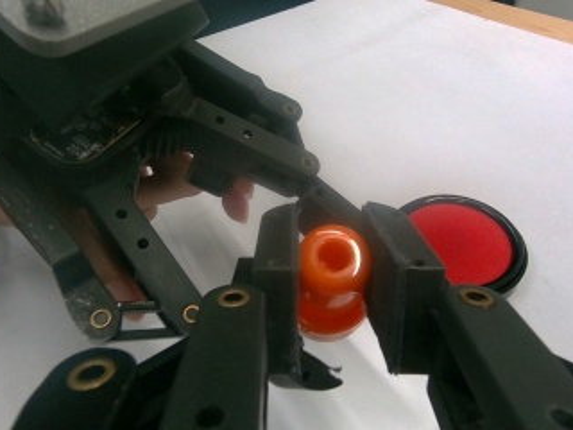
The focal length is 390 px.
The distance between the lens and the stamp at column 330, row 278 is 9 centimetres.
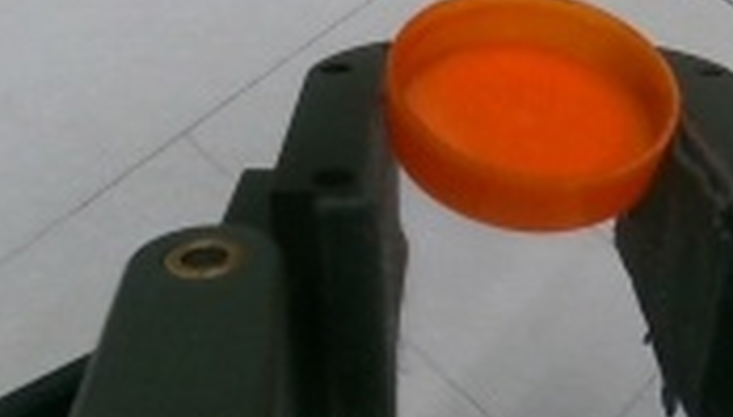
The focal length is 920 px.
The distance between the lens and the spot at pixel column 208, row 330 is 7 centimetres.
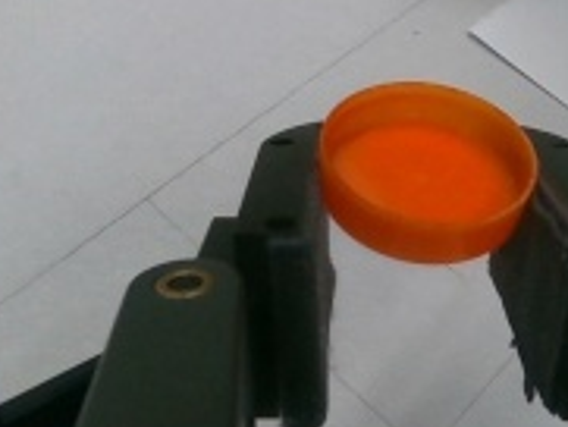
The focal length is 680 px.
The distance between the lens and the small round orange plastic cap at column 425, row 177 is 10 centimetres.
